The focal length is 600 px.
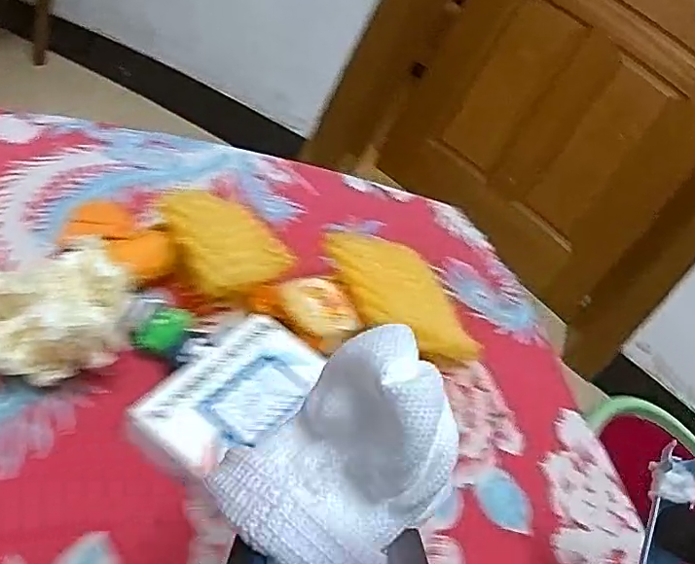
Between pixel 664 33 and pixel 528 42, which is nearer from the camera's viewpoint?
pixel 664 33

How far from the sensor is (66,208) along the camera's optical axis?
307 mm

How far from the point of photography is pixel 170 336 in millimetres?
249

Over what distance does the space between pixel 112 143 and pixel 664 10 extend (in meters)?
1.50

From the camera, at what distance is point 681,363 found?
140.9 centimetres

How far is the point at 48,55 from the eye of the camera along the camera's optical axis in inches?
66.72

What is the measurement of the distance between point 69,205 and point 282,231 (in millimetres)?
133

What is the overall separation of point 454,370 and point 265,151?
1.39 meters

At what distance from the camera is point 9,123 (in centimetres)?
34.7

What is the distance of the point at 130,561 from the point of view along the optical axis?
179mm

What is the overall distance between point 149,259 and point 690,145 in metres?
1.53

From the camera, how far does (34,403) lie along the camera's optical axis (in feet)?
0.69

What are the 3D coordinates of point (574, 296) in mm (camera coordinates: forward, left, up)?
(1677, -666, -24)

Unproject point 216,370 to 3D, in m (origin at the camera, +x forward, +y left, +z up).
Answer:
(0.238, 0.053, -0.035)

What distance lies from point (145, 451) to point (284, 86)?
1453 mm

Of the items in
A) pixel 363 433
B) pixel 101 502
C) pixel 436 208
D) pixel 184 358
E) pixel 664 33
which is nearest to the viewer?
pixel 363 433

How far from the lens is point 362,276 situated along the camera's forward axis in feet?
1.00

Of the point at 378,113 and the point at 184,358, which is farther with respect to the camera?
the point at 378,113

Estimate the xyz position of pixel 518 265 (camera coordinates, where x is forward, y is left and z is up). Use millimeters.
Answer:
(1755, -511, 59)

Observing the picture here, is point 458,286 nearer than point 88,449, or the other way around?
point 88,449

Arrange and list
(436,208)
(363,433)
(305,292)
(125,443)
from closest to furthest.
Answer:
(363,433) < (125,443) < (305,292) < (436,208)

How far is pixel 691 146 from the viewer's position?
4.498 ft

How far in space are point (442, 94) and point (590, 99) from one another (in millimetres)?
442
